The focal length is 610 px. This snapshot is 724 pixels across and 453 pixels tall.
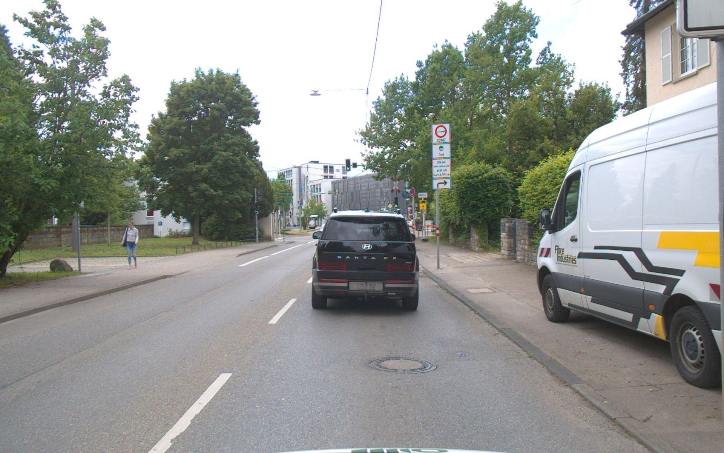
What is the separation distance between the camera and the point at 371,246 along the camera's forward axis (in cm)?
986

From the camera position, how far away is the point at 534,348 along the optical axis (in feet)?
24.1

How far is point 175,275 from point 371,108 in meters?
28.1

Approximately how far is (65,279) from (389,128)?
3287 cm

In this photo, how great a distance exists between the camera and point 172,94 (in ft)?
134

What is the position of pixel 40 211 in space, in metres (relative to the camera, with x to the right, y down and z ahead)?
(-9.37, -0.30, 17.42)

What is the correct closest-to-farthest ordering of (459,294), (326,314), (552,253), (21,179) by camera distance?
(552,253), (326,314), (459,294), (21,179)

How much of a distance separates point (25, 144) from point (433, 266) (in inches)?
494

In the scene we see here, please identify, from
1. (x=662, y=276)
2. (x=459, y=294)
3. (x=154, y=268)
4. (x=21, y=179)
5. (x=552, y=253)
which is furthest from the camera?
(x=154, y=268)

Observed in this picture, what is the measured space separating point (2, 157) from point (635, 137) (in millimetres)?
13220

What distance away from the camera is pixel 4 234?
15312 mm

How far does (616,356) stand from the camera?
21.9ft

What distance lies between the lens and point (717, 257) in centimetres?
486

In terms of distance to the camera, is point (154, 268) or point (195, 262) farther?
point (195, 262)

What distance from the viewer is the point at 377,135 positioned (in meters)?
43.6

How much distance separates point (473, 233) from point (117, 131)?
17241mm

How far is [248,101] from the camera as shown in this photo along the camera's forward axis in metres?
40.7

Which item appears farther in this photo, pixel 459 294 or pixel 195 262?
pixel 195 262

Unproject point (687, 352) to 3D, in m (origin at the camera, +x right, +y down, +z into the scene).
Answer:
(2.96, 1.14, 5.65)

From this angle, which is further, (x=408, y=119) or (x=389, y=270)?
(x=408, y=119)

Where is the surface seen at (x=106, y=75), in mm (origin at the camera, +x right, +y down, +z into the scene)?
(-7588, -4084, 17708)

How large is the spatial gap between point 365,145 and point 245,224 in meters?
14.8

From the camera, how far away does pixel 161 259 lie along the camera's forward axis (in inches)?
1127
